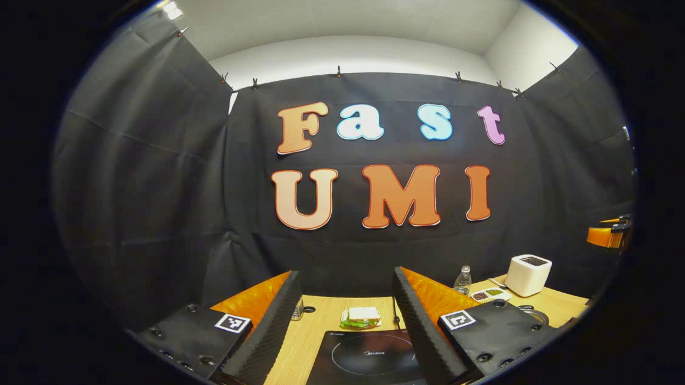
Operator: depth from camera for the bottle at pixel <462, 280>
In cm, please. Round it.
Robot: 52 centimetres
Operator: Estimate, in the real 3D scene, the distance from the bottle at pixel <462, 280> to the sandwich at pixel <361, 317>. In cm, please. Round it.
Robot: 37 centimetres
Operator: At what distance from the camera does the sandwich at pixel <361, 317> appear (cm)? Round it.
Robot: 54 centimetres
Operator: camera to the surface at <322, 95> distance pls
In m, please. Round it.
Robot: 0.94 metres
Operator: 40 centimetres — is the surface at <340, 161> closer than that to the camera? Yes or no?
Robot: no
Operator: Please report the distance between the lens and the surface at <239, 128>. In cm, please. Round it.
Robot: 92 centimetres
